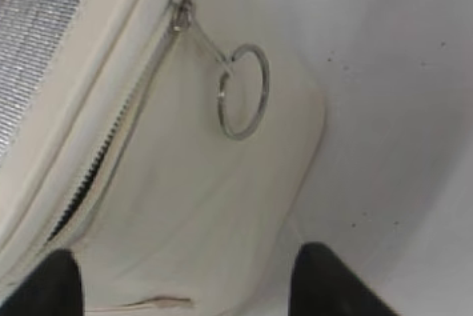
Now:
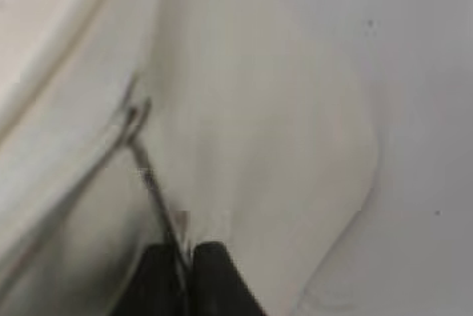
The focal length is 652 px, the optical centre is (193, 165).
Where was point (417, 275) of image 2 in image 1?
hidden
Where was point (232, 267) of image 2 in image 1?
on the gripper
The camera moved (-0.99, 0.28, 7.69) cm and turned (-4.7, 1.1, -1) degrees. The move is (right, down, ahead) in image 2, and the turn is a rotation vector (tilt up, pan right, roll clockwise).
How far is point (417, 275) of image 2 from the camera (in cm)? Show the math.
Same point in image 1: hidden, so can't triangulate
Estimated depth ≈ 18.8 cm
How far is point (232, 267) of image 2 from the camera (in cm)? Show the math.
Same point in image 1: it moves with the camera, so can't triangulate
Estimated depth ≈ 10.7 cm
